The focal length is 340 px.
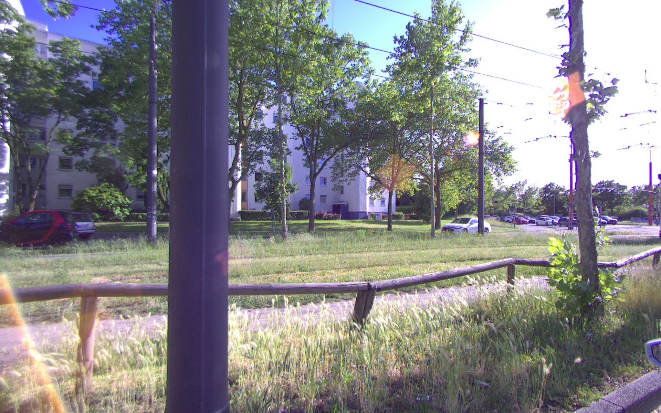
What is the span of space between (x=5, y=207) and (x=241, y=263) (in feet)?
113

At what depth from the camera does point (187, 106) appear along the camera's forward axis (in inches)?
71.0

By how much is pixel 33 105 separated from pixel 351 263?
91.0 feet

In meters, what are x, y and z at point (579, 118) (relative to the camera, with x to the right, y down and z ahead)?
(3.11, -1.09, 4.29)

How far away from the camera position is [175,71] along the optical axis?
1804mm

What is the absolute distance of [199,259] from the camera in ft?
31.0

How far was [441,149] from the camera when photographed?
30415 mm

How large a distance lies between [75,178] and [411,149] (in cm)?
3557

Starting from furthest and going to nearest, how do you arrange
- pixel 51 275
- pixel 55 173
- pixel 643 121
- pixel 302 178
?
pixel 302 178 > pixel 55 173 > pixel 643 121 > pixel 51 275

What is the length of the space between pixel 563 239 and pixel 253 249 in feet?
29.5

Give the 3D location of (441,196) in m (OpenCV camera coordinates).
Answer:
(13.53, -1.51, 42.30)

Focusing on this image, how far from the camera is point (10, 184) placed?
103ft

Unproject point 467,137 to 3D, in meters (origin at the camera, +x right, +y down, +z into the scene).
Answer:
(11.50, -5.87, 29.01)

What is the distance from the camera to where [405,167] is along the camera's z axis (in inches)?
1416

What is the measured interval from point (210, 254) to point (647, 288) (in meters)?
10.0

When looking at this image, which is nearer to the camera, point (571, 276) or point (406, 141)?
point (571, 276)

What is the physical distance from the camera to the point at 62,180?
114 ft

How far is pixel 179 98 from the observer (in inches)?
72.1

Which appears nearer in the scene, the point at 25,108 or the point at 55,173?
the point at 25,108

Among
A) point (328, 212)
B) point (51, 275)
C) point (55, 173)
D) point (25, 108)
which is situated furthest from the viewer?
point (328, 212)

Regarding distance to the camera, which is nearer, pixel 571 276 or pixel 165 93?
pixel 165 93

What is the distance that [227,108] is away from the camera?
1.86 metres

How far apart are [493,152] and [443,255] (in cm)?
2359
